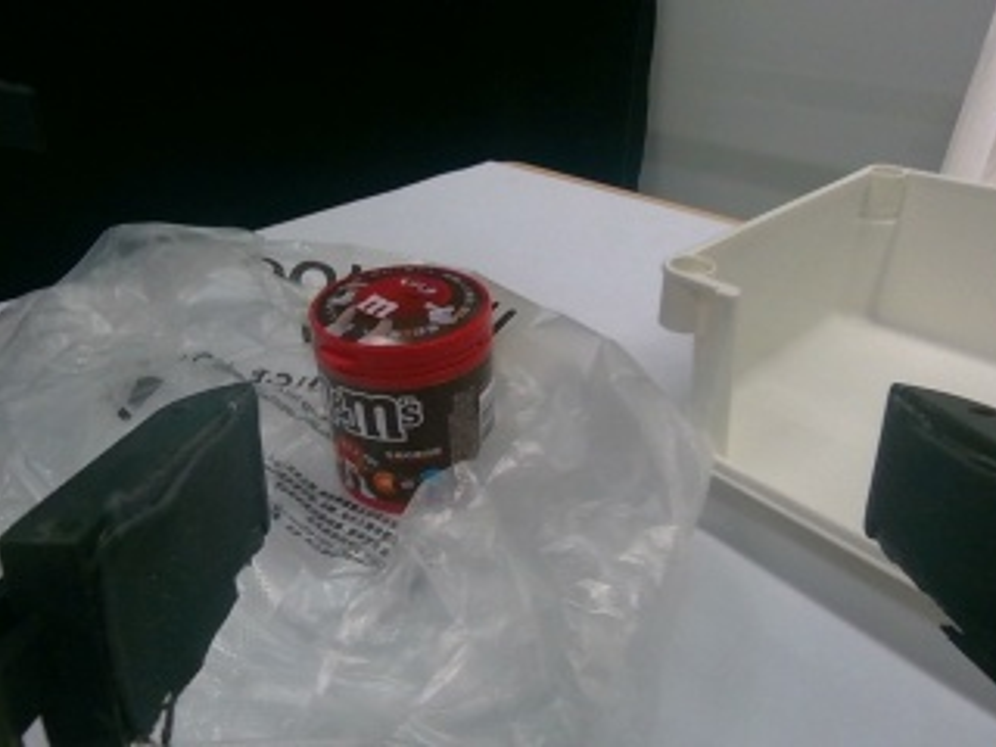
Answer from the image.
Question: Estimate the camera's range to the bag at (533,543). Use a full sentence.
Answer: The depth of the bag at (533,543) is 18.2 centimetres.

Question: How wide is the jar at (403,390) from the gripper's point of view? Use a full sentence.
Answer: From the image, the width of the jar at (403,390) is estimated at 5.8 centimetres.

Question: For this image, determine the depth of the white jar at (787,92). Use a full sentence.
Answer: I can't find the white jar in this picture.

